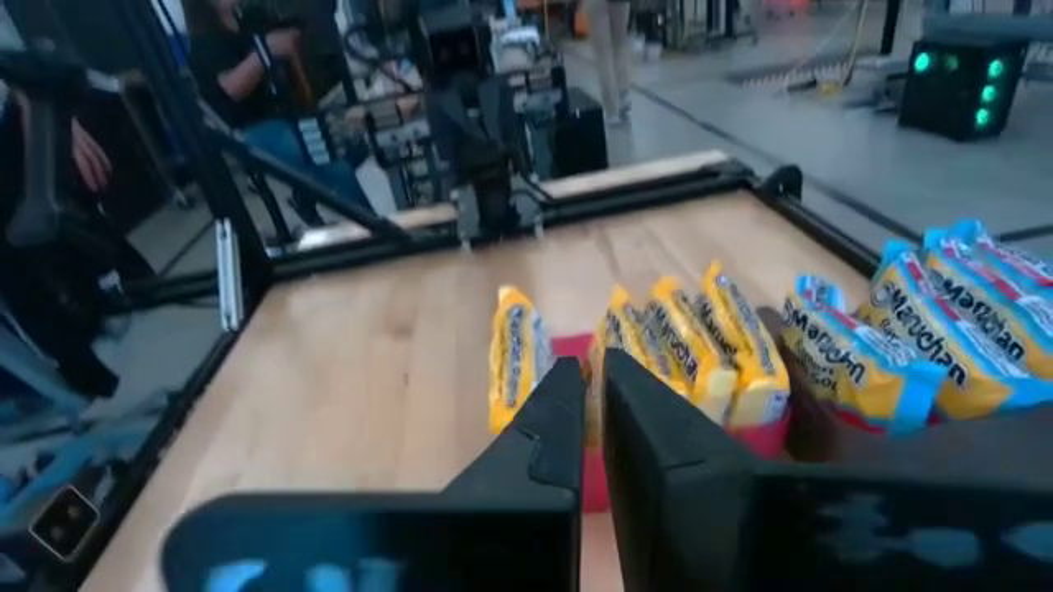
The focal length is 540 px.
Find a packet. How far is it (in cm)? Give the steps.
Pixel: (864, 370)
Endpoints: (783, 308), (927, 420)
Apparent size = sqrt((927 - 783)**2 + (420 - 308)**2) = 182 px
Physical size ~ 10.4 cm
Depth = focal length * physical size / apparent size = 540 * 10.4 / 182 = 30.9 cm
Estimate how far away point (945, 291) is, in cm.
34.1
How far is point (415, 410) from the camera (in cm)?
48.4
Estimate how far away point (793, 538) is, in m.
0.039
